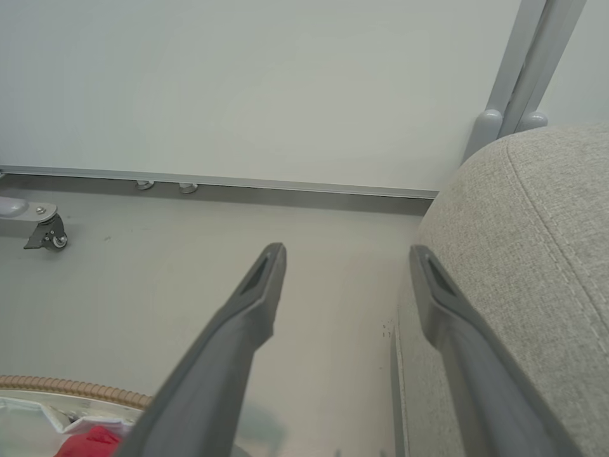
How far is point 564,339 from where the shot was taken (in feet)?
0.38

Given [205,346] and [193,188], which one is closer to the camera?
[205,346]

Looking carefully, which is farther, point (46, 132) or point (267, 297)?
point (46, 132)

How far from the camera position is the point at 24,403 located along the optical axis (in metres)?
0.30

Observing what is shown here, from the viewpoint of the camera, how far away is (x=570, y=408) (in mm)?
104

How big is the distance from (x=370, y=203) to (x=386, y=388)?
1.223 feet

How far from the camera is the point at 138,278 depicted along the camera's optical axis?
1.821 feet

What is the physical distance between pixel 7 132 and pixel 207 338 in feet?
2.60

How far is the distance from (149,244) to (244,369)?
59.9cm

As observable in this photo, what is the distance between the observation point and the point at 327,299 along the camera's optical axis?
501 mm

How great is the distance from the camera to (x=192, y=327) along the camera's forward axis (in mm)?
484

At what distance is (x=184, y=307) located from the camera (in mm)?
509

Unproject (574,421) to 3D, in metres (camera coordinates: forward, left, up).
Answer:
(0.102, -0.099, -0.072)

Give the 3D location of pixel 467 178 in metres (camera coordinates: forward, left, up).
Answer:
(0.225, -0.124, 0.038)

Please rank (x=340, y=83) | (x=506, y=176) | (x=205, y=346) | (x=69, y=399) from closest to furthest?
(x=205, y=346), (x=506, y=176), (x=69, y=399), (x=340, y=83)

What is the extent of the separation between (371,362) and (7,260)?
67.5cm

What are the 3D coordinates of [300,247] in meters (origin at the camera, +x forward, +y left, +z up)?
(0.581, 0.006, -0.036)

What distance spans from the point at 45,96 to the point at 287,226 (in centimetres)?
46.6

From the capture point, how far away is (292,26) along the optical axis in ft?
1.36

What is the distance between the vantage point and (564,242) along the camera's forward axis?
0.453 feet

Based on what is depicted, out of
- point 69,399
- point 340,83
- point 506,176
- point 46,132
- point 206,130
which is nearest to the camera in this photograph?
point 506,176

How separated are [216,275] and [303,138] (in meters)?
0.28
